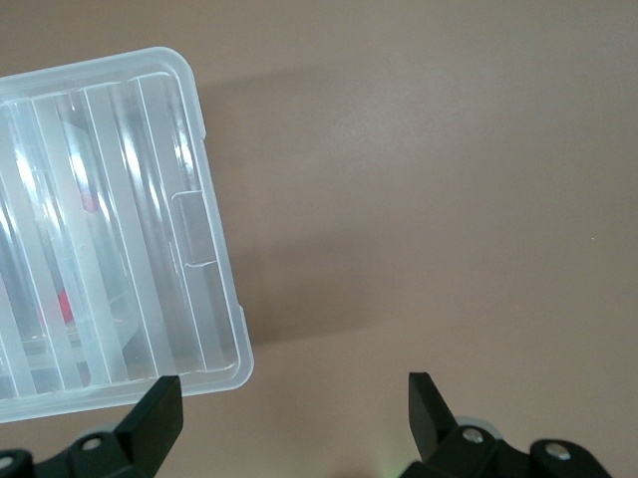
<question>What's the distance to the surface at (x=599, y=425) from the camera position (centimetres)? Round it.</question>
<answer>65 centimetres</answer>
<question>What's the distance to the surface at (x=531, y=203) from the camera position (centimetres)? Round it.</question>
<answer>59 centimetres</answer>
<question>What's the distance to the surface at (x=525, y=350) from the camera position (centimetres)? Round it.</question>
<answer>63 centimetres</answer>
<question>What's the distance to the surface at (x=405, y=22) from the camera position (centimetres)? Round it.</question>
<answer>56 centimetres</answer>
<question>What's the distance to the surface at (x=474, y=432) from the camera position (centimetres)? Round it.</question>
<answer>10 centimetres</answer>
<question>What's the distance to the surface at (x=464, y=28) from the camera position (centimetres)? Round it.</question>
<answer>55 centimetres</answer>
